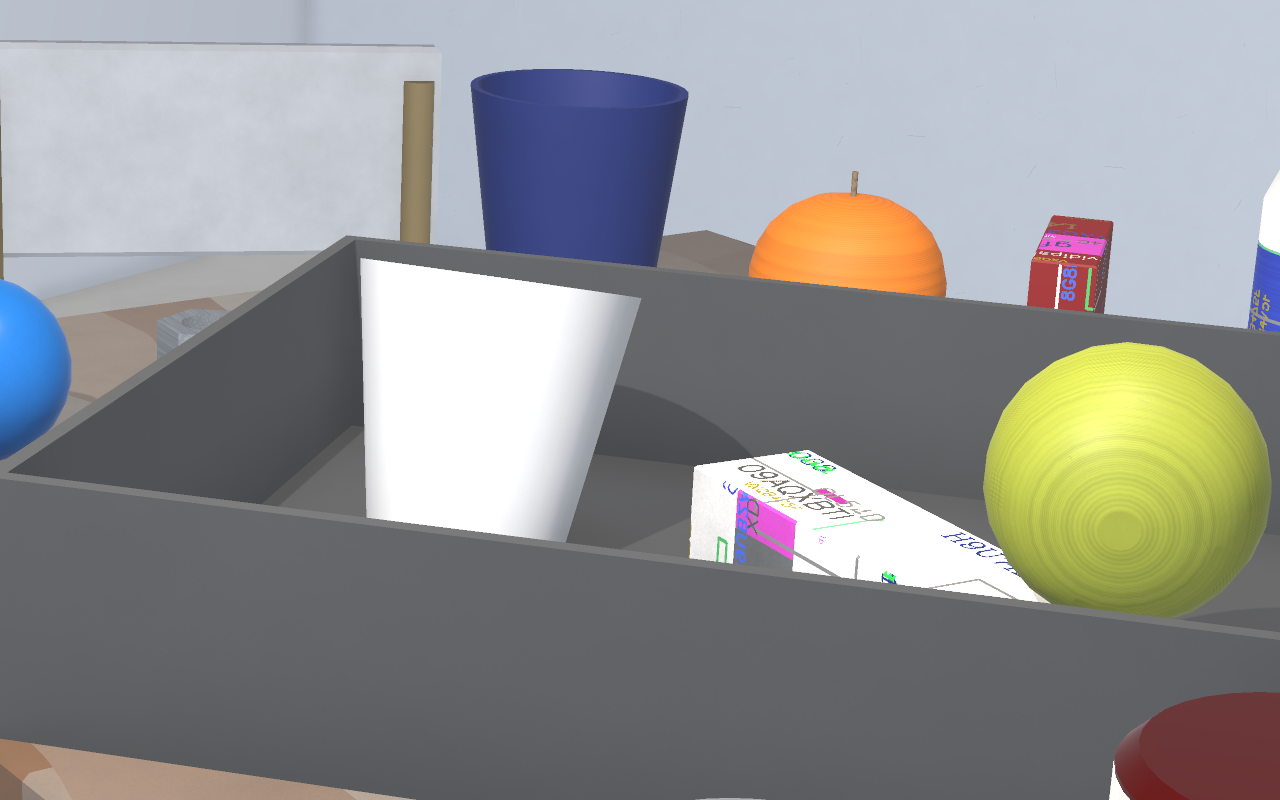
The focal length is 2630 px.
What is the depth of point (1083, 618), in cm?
63.9
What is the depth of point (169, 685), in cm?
70.0
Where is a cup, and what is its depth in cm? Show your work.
Position in the image: (577, 162)
Opposite edges: (477, 153), (673, 173)
Span in the image = sqrt((673 - 477)**2 + (173 - 153)**2) = 197 px
Actual span ~ 8.2 cm
Distance = focal length * actual span / span in the image = 2630 * 8.2 / 197 = 109.5 cm
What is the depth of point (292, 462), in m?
0.928
